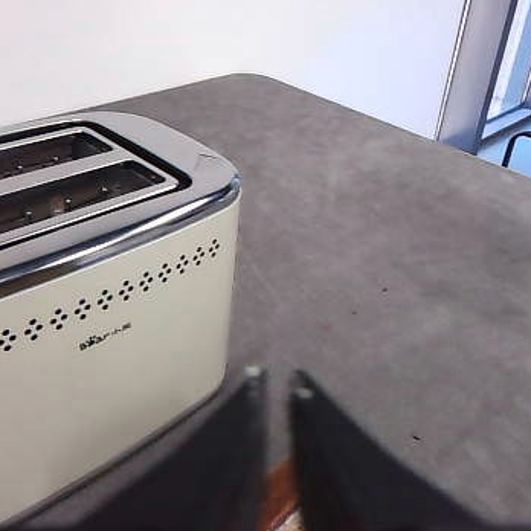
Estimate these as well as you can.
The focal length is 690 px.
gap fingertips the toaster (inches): 8.7
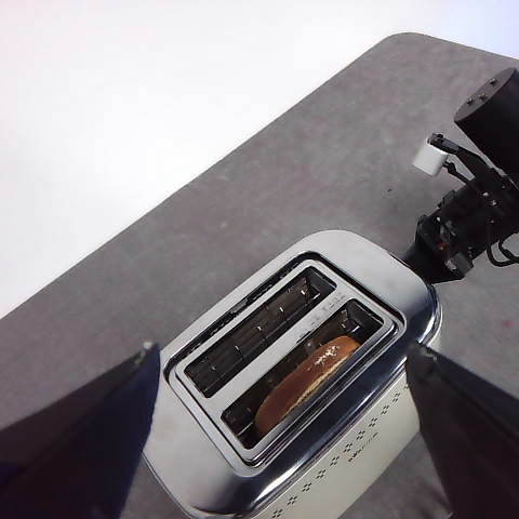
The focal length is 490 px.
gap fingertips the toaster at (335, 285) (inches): 11.3
